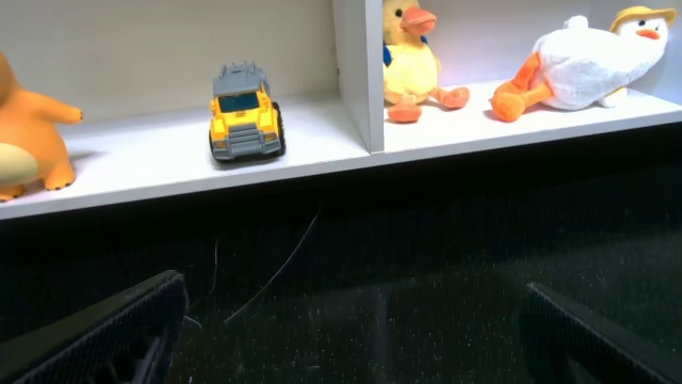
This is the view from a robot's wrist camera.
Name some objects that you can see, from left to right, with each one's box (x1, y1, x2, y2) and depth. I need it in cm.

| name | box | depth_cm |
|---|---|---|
| orange dinosaur toy | [0, 52, 83, 202] | 27.8 |
| yellow toy truck | [209, 63, 286, 162] | 28.1 |
| yellow duck plush | [384, 0, 470, 123] | 34.1 |
| white duck plush | [491, 6, 677, 122] | 30.6 |

